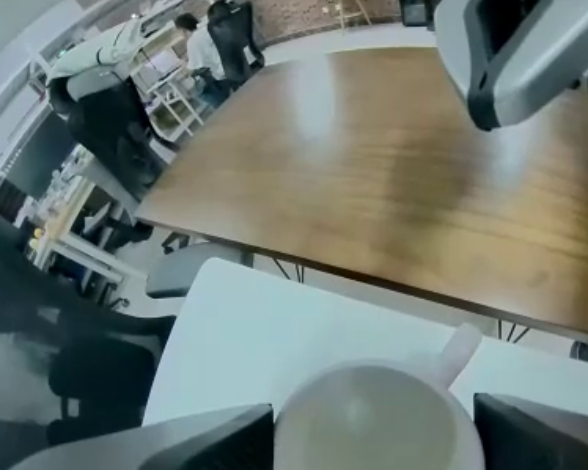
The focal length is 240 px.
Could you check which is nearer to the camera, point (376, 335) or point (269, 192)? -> point (376, 335)
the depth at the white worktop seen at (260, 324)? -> 0.22 meters
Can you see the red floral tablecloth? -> no
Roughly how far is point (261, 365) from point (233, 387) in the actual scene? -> 0.04 meters
